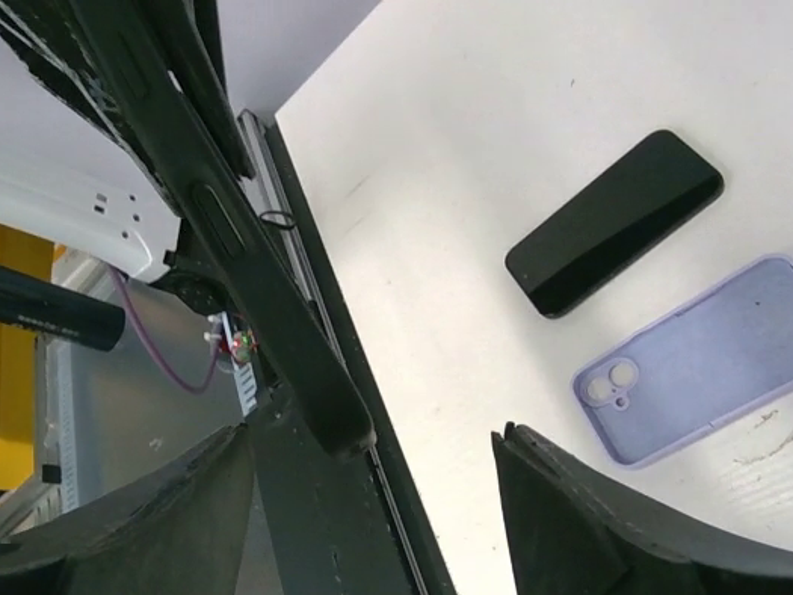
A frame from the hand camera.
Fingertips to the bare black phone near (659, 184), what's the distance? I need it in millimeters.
about 344 mm
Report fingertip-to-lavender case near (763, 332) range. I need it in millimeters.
about 300 mm
